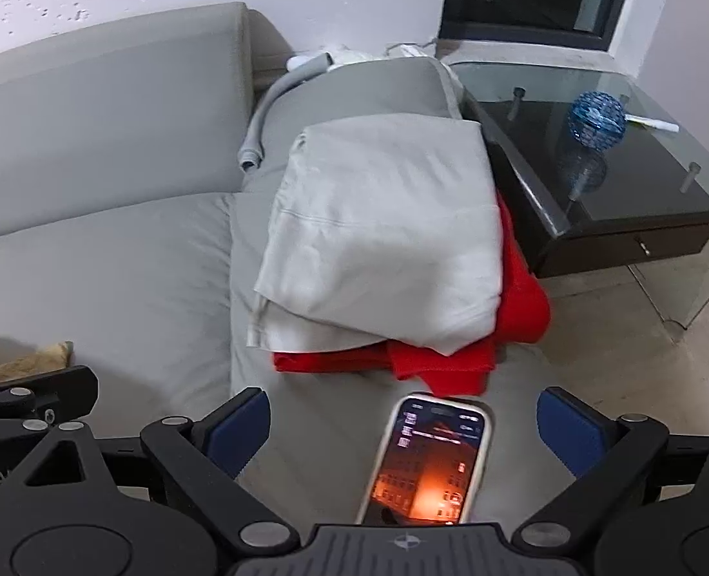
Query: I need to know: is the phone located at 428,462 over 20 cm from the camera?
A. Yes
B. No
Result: A
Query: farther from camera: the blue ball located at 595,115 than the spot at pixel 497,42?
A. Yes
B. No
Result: B
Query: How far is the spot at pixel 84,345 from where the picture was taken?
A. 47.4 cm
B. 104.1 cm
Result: A
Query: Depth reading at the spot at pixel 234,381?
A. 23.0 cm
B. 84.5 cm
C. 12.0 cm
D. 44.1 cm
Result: D
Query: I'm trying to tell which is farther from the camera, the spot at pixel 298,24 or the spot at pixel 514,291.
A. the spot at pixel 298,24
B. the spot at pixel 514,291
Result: A
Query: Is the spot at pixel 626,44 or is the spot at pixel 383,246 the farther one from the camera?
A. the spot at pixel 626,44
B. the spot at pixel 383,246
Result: A
